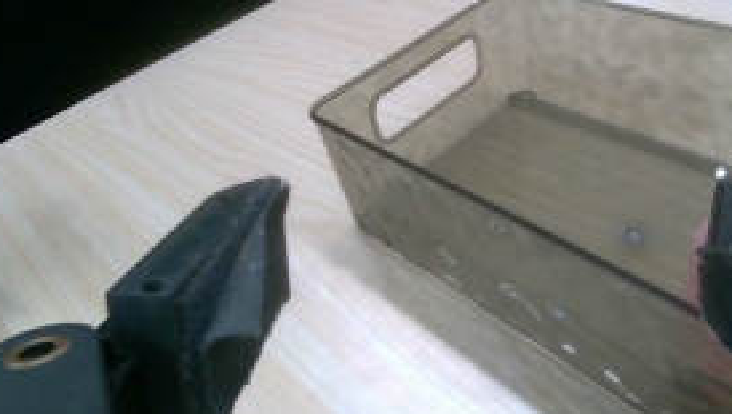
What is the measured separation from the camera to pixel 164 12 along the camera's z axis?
3.627ft

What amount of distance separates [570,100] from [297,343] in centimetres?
21.6

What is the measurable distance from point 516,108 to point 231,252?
315 millimetres

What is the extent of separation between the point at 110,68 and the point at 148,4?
0.133m

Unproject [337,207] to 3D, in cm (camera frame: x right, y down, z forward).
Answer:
(-1.5, 0.0, 34.3)

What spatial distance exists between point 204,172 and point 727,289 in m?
0.362

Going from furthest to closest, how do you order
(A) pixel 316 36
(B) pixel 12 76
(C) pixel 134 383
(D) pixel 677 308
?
(B) pixel 12 76 → (A) pixel 316 36 → (D) pixel 677 308 → (C) pixel 134 383

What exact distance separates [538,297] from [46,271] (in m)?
0.296

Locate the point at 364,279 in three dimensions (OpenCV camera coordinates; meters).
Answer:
(0.000, 0.036, 0.296)

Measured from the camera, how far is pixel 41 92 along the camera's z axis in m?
1.027

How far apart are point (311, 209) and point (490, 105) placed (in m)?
0.129

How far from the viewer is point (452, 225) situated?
0.753 ft

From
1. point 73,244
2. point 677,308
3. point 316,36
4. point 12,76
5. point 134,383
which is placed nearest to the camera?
point 134,383

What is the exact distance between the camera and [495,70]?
35.0 cm

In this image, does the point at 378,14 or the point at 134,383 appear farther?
the point at 378,14

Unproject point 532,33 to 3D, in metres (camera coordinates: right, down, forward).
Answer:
(0.102, -0.106, 0.339)

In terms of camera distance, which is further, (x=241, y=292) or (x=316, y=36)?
(x=316, y=36)

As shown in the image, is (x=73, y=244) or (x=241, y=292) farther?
(x=73, y=244)

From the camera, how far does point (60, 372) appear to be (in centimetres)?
6.3

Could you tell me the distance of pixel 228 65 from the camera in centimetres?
51.8

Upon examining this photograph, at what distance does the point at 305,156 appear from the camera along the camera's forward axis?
38.9 centimetres

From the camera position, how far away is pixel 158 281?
71 mm

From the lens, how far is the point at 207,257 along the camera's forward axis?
0.248 ft
